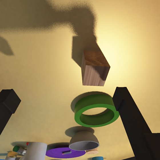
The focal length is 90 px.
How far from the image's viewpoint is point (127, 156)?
1.871 feet

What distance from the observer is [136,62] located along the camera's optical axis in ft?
0.477

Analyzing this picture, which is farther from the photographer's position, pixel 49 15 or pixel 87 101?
pixel 87 101

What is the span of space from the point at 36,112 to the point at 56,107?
0.053 metres

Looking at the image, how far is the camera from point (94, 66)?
0.099m

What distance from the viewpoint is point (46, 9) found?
98mm

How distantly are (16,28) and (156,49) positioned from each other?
0.615ft

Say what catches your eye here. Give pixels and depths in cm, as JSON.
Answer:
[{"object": "nut", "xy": [12, 154], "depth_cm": 39.7}, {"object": "block", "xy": [94, 68], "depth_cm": 10.1}, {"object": "bowl", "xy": [83, 145], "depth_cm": 32.2}, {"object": "plate", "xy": [59, 151], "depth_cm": 42.4}, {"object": "battery", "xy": [66, 152], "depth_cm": 41.8}, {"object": "cylinder", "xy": [92, 151], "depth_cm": 38.8}]

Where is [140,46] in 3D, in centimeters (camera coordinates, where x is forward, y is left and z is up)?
(12.8, -8.5, 4.7)

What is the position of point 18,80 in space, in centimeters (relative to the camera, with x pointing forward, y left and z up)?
(15.8, 10.5, -0.1)

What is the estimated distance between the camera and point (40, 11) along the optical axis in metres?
0.099

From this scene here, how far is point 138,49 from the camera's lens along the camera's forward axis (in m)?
0.132

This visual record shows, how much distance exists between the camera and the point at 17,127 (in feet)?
0.880

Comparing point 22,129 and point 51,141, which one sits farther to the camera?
point 51,141

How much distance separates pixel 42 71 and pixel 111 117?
0.585 ft

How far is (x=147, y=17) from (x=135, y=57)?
5.1cm

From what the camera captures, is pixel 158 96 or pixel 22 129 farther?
pixel 22 129

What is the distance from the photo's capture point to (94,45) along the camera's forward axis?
125mm
